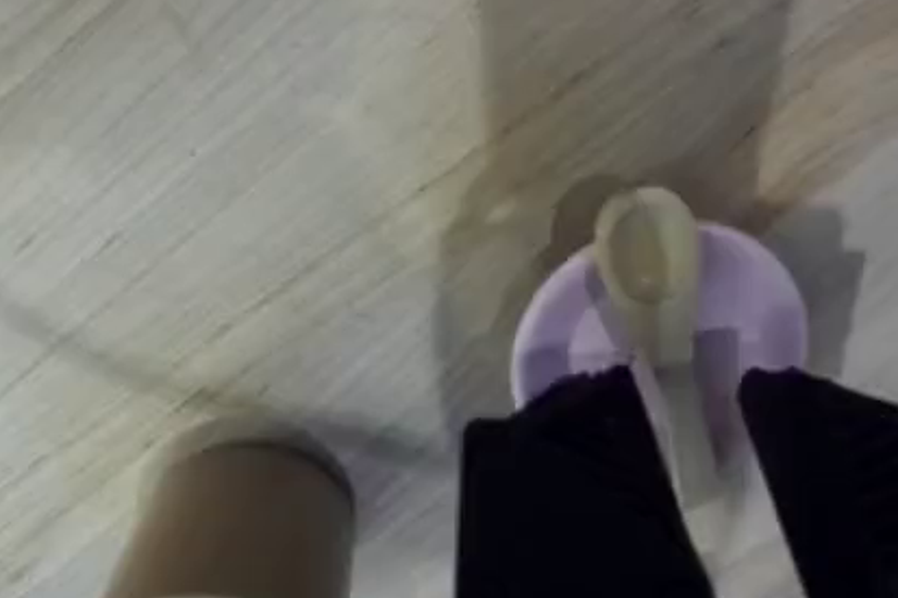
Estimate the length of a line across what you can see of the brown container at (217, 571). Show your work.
True span ≈ 5.3 cm
Edges: (120, 563), (347, 583)
Apparent span = √((347 − 120)² + (583 − 563)²) = 228 px
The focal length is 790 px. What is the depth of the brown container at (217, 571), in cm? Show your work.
Distance = focal length × true span / apparent span = 790 × 5.3 / 228 = 18.4 cm
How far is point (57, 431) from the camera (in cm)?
20.7
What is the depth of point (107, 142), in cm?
17.9
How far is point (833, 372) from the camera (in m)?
0.229
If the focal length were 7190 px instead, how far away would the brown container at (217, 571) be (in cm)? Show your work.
Distance = focal length × true span / apparent span = 7190 × 5.3 / 228 = 167.1 cm
